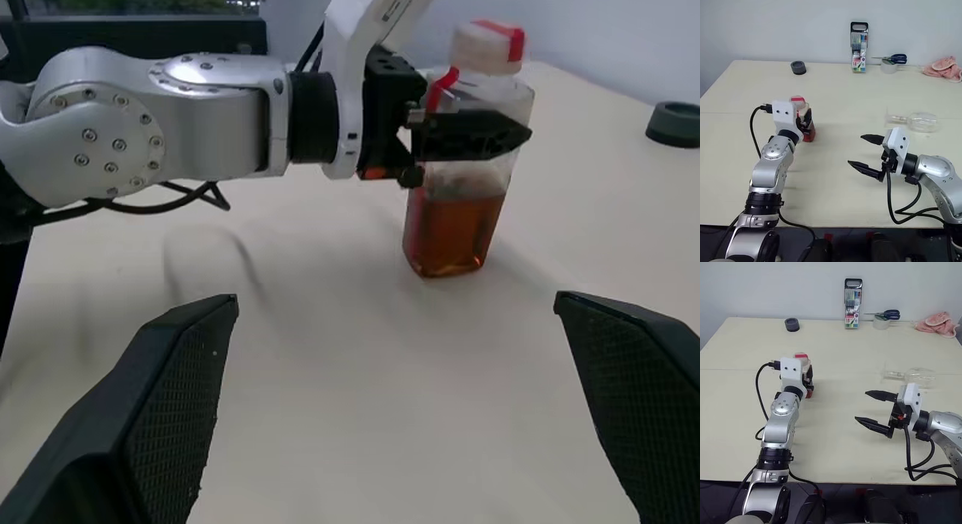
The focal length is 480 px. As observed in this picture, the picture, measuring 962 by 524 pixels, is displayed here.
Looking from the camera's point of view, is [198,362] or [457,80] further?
[457,80]

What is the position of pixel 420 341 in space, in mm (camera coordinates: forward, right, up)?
(285, 42, -47)

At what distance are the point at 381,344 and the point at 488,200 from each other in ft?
0.378

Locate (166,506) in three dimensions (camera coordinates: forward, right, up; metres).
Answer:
(0.066, -0.026, -0.034)

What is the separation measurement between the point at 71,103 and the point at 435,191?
0.198 m

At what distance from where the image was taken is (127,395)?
63 millimetres

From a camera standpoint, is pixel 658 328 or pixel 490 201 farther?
pixel 490 201

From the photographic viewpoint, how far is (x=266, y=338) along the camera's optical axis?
28.2cm

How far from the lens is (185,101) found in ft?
0.750

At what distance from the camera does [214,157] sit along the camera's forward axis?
24.9 cm

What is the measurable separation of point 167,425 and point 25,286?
12.42 inches

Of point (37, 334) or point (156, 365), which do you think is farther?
point (37, 334)

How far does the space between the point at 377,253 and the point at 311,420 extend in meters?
0.151

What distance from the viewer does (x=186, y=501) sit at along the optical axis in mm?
73

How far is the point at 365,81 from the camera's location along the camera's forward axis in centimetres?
25.2

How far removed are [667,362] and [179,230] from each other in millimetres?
357

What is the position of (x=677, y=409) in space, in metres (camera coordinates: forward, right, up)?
(0.067, 0.046, -0.021)

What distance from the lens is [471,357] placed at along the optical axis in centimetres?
27.6

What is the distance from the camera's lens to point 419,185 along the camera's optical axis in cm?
29.5

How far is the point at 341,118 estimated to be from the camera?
0.254 meters

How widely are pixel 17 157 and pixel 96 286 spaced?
0.121 meters
